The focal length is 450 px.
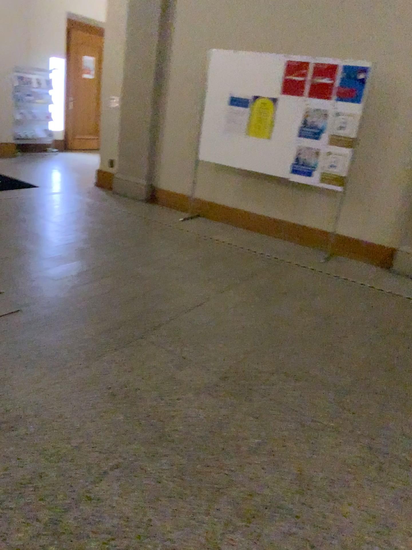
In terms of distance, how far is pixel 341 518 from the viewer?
1.73 meters

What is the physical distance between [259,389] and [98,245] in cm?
252

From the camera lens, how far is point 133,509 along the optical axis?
5.40 feet

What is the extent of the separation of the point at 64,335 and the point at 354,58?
12.7ft

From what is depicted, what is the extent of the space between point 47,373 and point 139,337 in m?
0.64

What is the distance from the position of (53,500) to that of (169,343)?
127cm

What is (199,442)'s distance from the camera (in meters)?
2.01

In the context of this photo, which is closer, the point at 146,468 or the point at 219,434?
the point at 146,468

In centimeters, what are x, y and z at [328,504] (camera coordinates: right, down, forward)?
(48, 92, 178)

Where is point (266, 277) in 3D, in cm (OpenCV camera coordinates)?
(56, 8, 418)

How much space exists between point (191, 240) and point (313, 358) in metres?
2.44

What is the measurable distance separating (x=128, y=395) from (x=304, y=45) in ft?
13.6

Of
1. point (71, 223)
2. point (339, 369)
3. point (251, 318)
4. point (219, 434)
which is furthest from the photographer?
point (71, 223)

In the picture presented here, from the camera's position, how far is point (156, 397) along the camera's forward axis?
2.28 m

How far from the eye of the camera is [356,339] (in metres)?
3.20

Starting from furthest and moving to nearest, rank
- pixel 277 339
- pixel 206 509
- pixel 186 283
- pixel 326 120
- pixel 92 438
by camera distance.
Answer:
pixel 326 120, pixel 186 283, pixel 277 339, pixel 92 438, pixel 206 509

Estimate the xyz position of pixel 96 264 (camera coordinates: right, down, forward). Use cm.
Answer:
(-94, -4, 393)

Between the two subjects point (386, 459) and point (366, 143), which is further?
point (366, 143)

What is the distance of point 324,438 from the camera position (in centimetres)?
215

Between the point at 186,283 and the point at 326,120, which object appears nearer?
the point at 186,283

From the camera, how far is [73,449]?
6.15 feet

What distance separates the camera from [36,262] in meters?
3.78

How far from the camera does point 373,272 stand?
4.67 m
